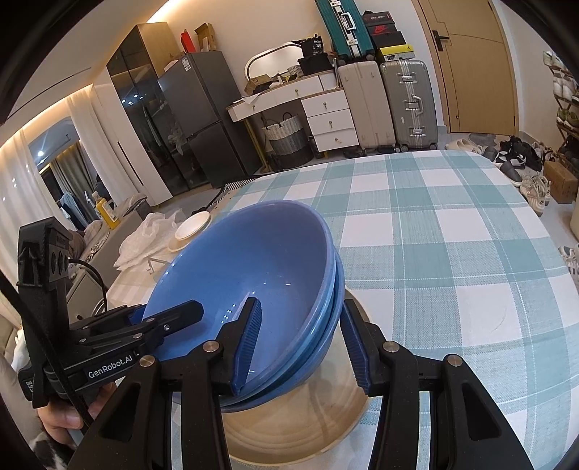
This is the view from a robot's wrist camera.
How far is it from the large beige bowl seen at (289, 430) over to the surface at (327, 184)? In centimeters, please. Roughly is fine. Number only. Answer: 48
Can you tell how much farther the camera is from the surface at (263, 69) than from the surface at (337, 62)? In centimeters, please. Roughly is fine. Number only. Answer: 39
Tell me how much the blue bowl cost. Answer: Can't tell from the photo.
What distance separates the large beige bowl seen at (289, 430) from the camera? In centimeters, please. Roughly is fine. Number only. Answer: 17
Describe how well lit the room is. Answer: The room is brightly lit, so the table and the objects on it are easy to see.
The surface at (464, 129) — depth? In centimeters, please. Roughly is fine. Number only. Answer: 167
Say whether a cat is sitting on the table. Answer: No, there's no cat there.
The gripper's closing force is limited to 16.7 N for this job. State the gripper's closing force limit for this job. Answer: 16.7 N
